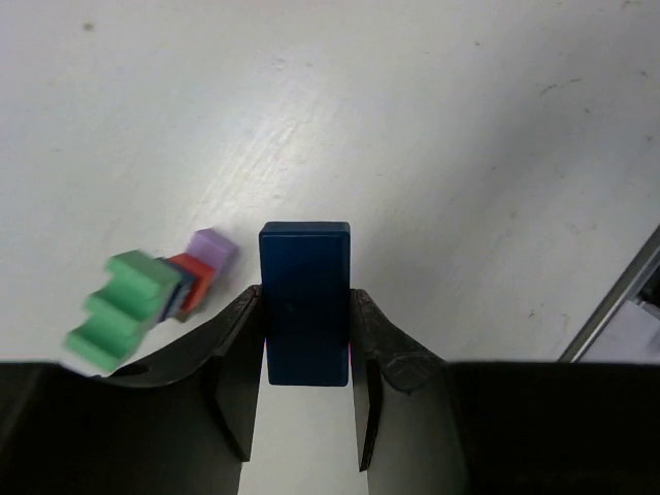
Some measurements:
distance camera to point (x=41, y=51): 32.4 centimeters
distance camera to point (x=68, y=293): 34.8 centimeters
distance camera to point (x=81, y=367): 35.6 centimeters
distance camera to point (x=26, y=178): 33.7 centimeters
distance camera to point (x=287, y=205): 33.6 centimeters
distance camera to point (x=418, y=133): 32.7 centimeters
